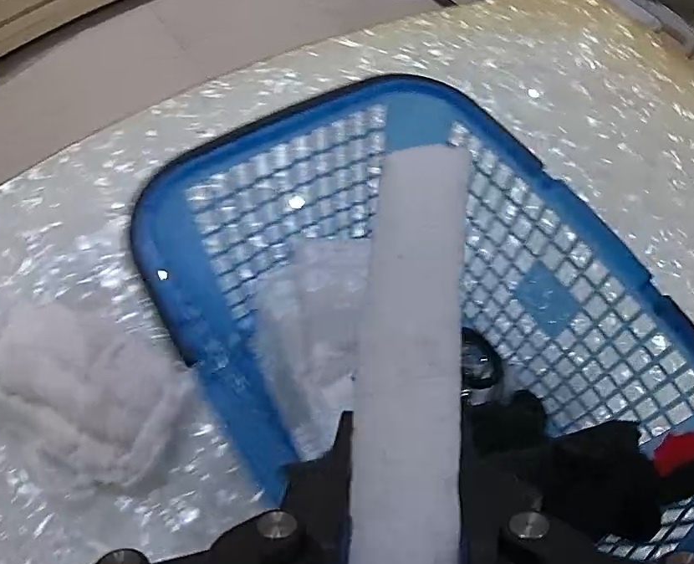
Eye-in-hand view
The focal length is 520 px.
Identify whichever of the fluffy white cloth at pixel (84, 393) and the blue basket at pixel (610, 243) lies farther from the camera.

The more distant is the fluffy white cloth.

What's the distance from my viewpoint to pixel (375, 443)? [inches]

I'd estimate 3.5 inches.

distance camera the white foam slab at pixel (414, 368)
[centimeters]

Around 9.6 centimeters.

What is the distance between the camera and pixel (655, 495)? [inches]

It's roughly 6.3 inches from the lens.

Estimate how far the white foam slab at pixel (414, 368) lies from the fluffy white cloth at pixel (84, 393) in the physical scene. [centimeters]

Close to 25.7 centimeters.

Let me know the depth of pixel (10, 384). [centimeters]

The depth is 27.9 centimeters.

